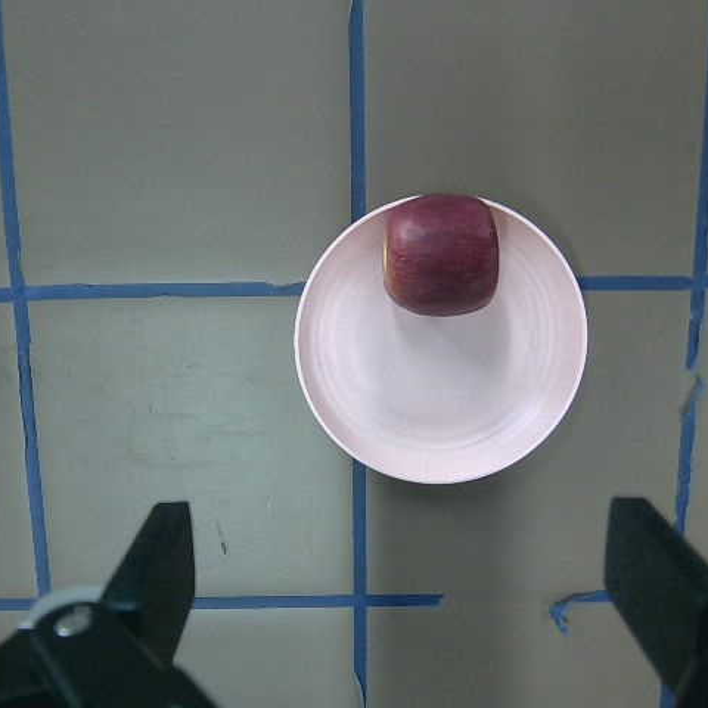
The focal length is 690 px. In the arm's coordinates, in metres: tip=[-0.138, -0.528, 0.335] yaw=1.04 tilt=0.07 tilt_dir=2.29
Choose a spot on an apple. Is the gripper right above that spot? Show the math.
Apple: pixel (443, 247)
Going straight down, the gripper lands at: (365, 343)
Gap right in the image ~ 0.045 m
Gap up in the image ~ 0.064 m
Image right, in the arm's axes = (cos(yaw), sin(yaw)) = (cos(1.04), sin(1.04)) = (0.506, 0.862)
Image up, in the arm's axes = (-sin(yaw), cos(yaw)) = (-0.862, 0.506)
Move = gap right * image right + gap up * image up = 0.045 * (0.506, 0.862) + 0.064 * (-0.862, 0.506) = (-0.032, 0.071) m
Target = tip + move = (-0.138, -0.528) + (-0.032, 0.071) = (-0.170, -0.457) m
Length of the move = sqrt((-0.032)**2 + 0.071**2) = 0.078 m
Lined up (within 0.02 m)? 0.078 >= 0.02, so no
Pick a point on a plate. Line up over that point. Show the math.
Plate: pixel (432, 398)
Going straight down, the gripper lands at: (365, 343)
Gap right in the image ~ 0.048 m
Gap up in the image ~ -0.042 m
Image right, in the arm's axes = (cos(yaw), sin(yaw)) = (cos(1.04), sin(1.04)) = (0.506, 0.862)
Image up, in the arm's axes = (-sin(yaw), cos(yaw)) = (-0.862, 0.506)
Move = gap right * image right + gap up * image up = 0.048 * (0.506, 0.862) + (-0.042) * (-0.862, 0.506) = (0.060, 0.020) m
Target = tip + move = (-0.138, -0.528) + (0.060, 0.020) = (-0.078, -0.508) m
Length of the move = sqrt(0.060**2 + 0.020**2) = 0.063 m
Already lined up (within 0.02 m)? 0.063 >= 0.02, so no
